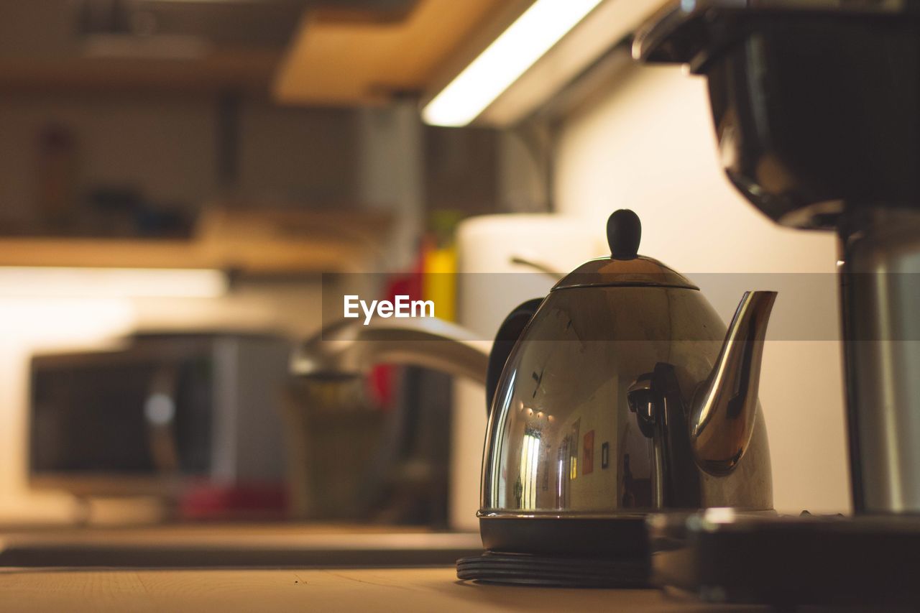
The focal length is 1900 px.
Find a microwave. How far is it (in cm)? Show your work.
Position in the image: (161, 415)
Opposite edges: (29, 430), (282, 402)
Apparent size = √((282 − 29)² + (430 − 402)²) = 255 px
True size ≈ 45.3 cm
Depth = focal length × true size / apparent size = 1900 × 45.3 / 255 = 337.5 cm
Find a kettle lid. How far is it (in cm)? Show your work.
Position in the image: (624, 262)
Opposite edges: (563, 277), (697, 288)
Apparent size = √((697 − 563)² + (288 − 277)²) = 134 px
True size ≈ 8.2 cm
Depth = focal length × true size / apparent size = 1900 × 8.2 / 134 = 116.3 cm
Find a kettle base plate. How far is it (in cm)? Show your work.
Position in the image: (560, 551)
Opposite edges: (457, 560), (647, 551)
Apparent size = √((647 − 457)² + (560 − 551)²) = 190 px
True size ≈ 10.9 cm
Depth = focal length × true size / apparent size = 1900 × 10.9 / 190 = 109.0 cm
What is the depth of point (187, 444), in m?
3.331
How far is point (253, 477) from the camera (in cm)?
336.0
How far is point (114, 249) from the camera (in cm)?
366.6
